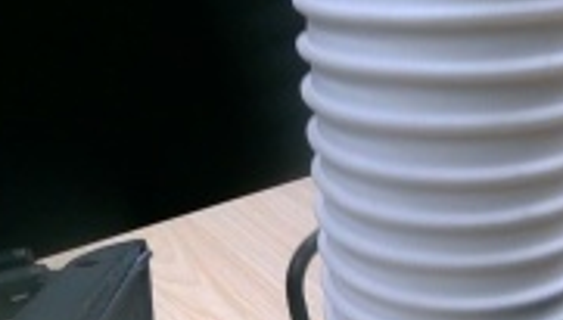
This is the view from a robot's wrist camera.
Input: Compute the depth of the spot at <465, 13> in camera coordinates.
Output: around 15.1 cm
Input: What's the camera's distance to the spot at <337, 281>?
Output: around 20.4 cm
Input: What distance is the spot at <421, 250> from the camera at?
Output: around 17.4 cm
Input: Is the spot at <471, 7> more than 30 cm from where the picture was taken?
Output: no
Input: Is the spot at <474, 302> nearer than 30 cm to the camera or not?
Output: yes
